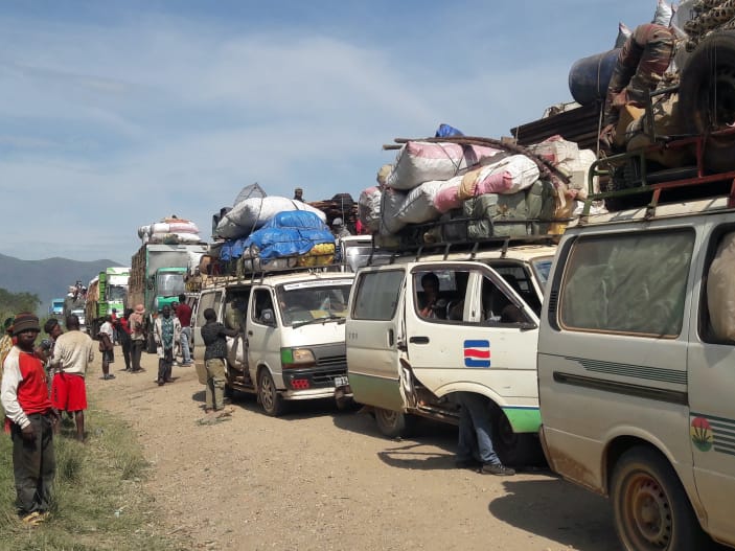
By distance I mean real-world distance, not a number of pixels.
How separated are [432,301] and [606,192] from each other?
347 cm

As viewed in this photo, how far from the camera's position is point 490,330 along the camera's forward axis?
7550 millimetres

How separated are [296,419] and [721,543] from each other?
7551mm

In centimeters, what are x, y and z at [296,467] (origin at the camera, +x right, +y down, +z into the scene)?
(-68, 184, 838)

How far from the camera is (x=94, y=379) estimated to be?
21010 mm

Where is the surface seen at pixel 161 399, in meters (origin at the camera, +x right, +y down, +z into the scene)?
(-3.62, 2.19, 15.20)

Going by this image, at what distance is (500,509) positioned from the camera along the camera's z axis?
21.2ft

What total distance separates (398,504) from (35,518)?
2.75 metres

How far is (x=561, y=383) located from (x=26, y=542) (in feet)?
12.3

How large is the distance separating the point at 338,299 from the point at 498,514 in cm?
596

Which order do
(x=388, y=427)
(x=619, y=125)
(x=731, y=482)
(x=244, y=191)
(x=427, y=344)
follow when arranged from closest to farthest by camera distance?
(x=731, y=482), (x=619, y=125), (x=427, y=344), (x=388, y=427), (x=244, y=191)

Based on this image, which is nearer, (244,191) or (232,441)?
(232,441)

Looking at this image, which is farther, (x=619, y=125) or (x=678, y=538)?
(x=619, y=125)

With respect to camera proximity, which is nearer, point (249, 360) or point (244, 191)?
point (249, 360)

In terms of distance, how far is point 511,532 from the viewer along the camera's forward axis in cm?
588

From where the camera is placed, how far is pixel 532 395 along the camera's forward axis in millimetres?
7298

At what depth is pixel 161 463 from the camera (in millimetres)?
9248

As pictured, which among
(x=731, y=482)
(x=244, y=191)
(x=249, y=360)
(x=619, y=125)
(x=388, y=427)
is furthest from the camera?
(x=244, y=191)

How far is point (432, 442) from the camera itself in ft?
29.7

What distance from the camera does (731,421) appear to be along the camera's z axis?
4116 mm

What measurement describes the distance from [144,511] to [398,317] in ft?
9.79

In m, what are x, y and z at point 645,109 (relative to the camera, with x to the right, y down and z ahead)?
(1.57, -0.95, 5.15)

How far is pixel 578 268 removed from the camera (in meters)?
5.32
